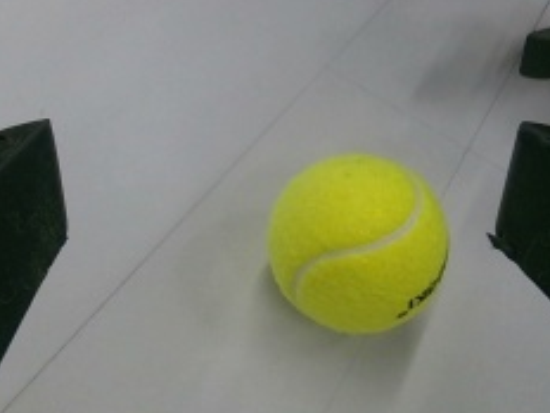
In reality, the tennis ball at (359,229) is 6.2 centimetres wide.
The tennis ball at (359,229) has a depth from the camera of 16.7 centimetres.
